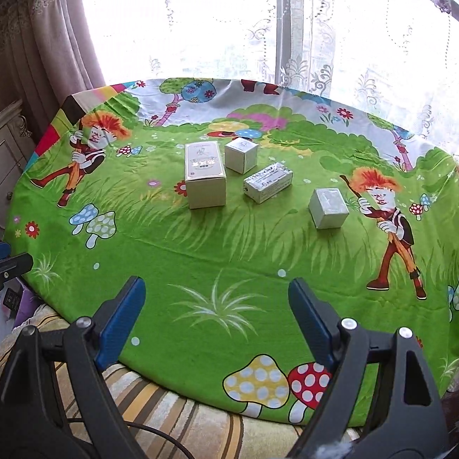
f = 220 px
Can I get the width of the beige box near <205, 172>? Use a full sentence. The width across the beige box near <205, 172> works out to 5.1 centimeters.
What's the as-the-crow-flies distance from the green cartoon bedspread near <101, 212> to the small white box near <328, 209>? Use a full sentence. The green cartoon bedspread near <101, 212> and the small white box near <328, 209> sit about 32.8 centimeters from each other.
